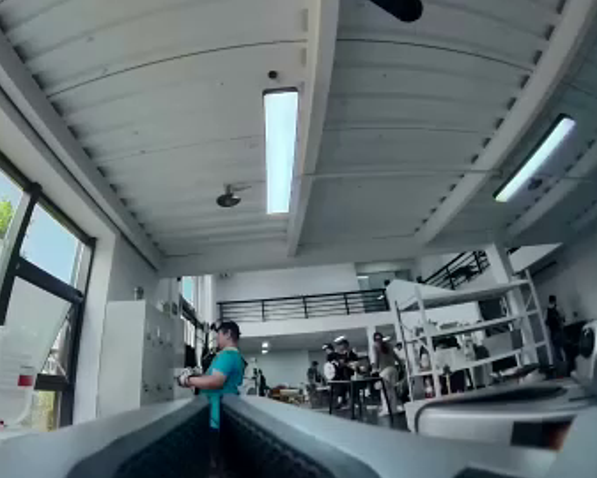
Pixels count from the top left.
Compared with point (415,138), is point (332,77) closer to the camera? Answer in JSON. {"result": true}
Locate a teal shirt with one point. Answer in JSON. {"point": [217, 376]}
